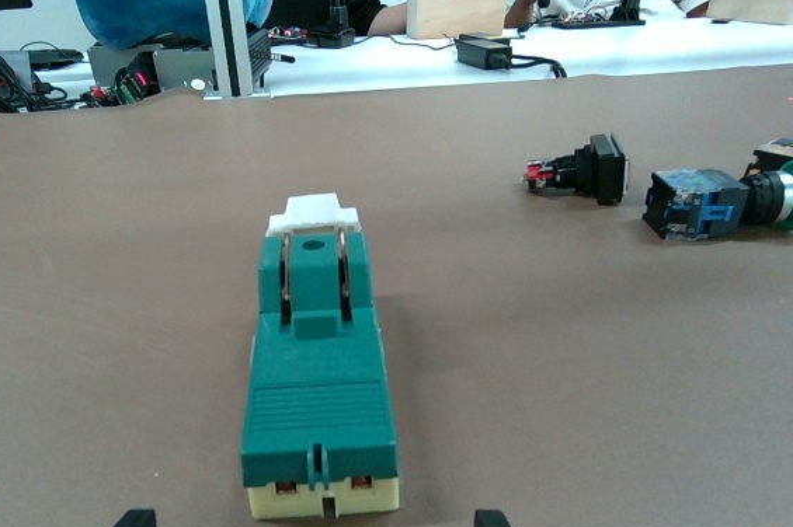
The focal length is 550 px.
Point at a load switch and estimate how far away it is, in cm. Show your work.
Position in the image: (319, 381)
Edge pixels: (250, 360), (381, 351)
Apparent size = sqrt((381 - 250)^2 + (360 - 351)^2) = 131 px
True size ≈ 4.3 cm
Distance from the camera = focal length * true size / apparent size = 550 * 4.3 / 131 = 18.1 cm
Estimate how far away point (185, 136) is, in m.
0.529
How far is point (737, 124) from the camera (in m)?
0.491
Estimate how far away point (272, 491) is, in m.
0.153
